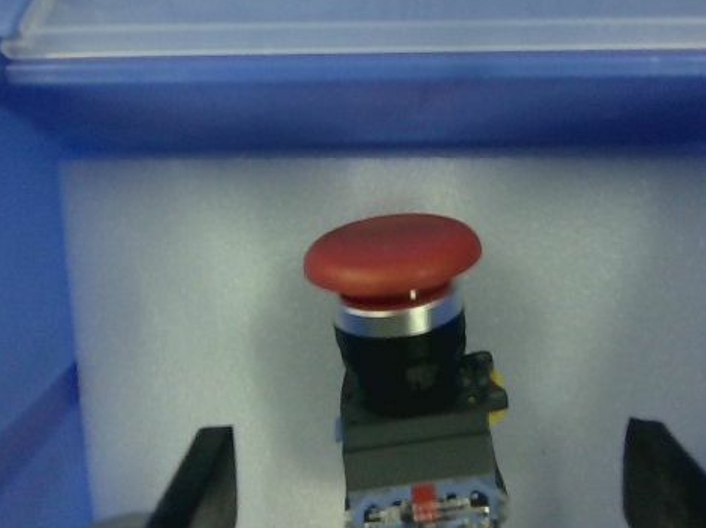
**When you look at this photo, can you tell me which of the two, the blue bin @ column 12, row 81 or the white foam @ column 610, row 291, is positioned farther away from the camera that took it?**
The white foam.

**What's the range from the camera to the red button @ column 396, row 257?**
5.8 in.

